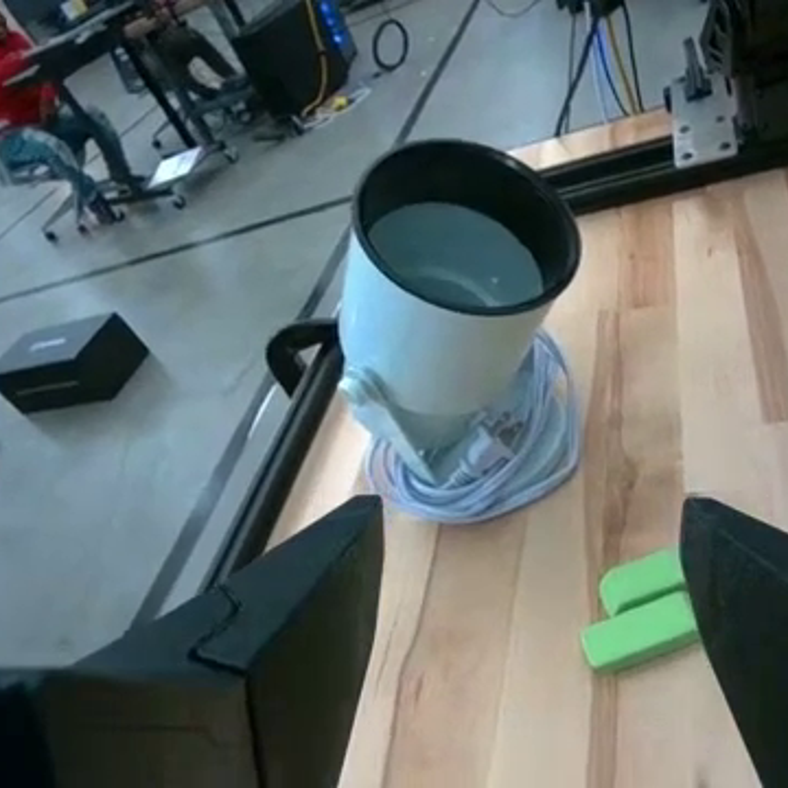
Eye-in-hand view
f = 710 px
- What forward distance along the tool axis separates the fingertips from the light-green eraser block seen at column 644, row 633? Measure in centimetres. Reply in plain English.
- Still 17.2 centimeters.
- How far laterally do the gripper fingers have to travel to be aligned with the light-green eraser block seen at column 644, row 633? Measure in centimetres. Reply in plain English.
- About 7.0 centimeters to the right.
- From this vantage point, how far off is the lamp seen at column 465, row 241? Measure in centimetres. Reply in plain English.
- Looks like 40.4 centimeters.
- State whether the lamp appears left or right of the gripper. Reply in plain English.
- Looks like left.
